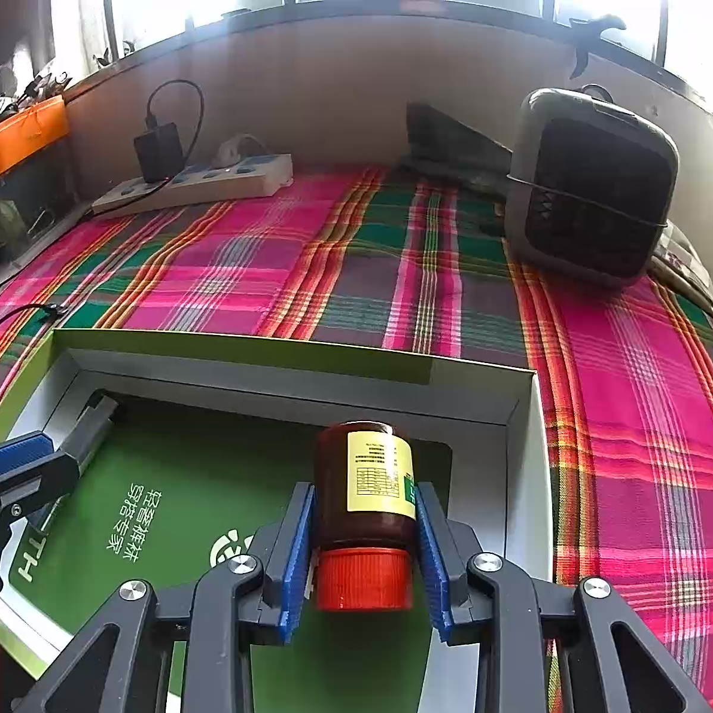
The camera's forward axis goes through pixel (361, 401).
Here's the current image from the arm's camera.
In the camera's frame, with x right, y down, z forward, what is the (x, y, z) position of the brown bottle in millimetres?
1, 32, 93
